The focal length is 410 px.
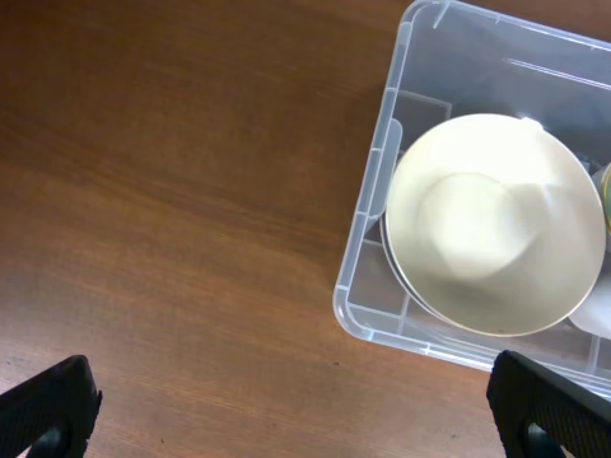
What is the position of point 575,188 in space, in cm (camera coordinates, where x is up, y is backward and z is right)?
(3.8, -39.3, 25.6)

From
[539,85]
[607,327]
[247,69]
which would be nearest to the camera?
[607,327]

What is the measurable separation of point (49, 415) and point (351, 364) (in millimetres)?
376

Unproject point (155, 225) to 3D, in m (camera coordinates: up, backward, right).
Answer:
(0.003, -0.432, -0.158)

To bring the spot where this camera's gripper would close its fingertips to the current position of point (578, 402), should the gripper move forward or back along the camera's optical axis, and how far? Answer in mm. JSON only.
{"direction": "back", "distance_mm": 26}

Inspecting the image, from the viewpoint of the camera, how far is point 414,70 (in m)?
0.416

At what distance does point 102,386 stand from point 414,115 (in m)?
0.434

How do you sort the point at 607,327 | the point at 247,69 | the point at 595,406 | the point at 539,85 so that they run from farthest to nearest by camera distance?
the point at 247,69 → the point at 539,85 → the point at 607,327 → the point at 595,406

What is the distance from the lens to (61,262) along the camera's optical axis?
1.383 ft

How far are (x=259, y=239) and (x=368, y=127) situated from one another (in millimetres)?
172

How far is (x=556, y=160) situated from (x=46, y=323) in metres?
0.529

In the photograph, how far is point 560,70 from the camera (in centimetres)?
36.9

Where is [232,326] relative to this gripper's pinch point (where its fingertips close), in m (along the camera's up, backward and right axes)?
(-0.066, -0.328, -0.073)

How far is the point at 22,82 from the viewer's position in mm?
445

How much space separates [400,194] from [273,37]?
0.235m

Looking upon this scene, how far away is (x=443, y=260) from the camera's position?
1.351 ft

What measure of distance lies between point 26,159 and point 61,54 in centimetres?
12.5

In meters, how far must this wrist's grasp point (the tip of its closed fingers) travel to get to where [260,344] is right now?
0.340

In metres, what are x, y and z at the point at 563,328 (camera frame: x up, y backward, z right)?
(-0.106, -0.440, 0.274)

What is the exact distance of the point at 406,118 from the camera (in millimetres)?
457

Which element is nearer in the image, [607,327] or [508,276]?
[607,327]

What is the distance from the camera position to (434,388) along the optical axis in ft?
1.396

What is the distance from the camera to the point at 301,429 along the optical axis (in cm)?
41.4

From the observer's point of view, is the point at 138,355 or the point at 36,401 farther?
the point at 138,355

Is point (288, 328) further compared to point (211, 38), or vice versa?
point (211, 38)

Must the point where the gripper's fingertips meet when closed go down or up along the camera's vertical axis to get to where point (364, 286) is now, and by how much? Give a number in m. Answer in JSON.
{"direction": "down", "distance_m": 0.027}

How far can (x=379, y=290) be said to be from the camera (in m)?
0.435
